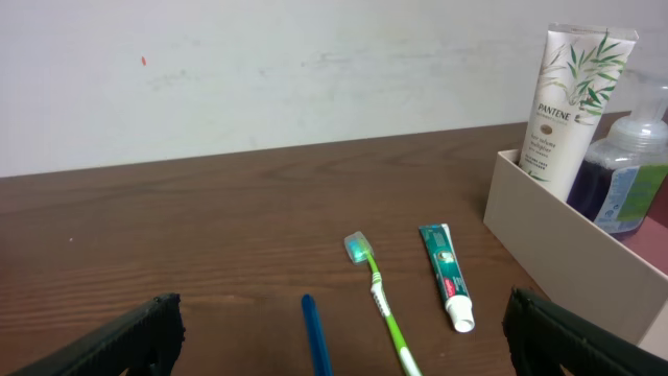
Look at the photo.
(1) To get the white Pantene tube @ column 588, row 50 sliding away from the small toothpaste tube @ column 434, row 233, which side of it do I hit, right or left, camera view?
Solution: left
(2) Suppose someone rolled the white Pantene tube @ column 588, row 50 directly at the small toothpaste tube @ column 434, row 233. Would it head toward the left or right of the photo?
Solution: left
